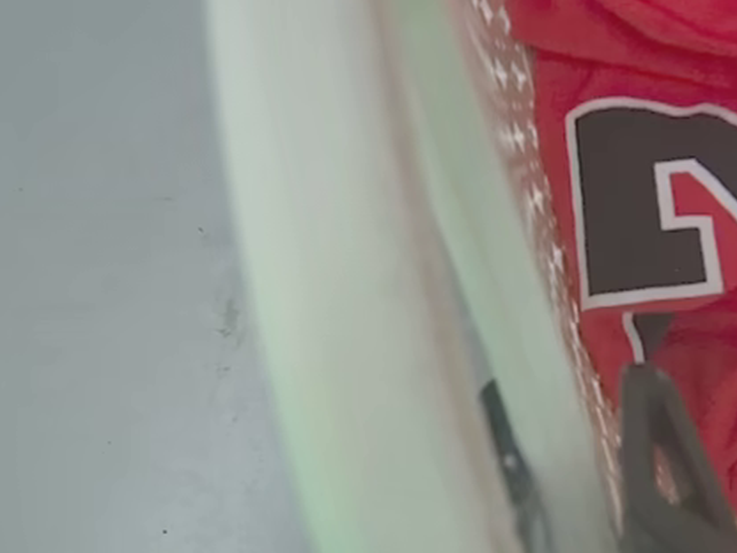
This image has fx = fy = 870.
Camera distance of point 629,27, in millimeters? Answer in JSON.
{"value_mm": 199}

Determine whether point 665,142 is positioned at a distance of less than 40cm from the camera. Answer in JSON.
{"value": true}

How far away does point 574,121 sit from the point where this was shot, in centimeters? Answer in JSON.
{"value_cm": 21.1}

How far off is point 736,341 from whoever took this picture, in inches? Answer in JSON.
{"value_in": 8.7}

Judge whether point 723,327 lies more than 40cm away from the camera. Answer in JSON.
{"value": false}

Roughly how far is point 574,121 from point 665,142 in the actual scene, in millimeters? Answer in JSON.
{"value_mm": 23}

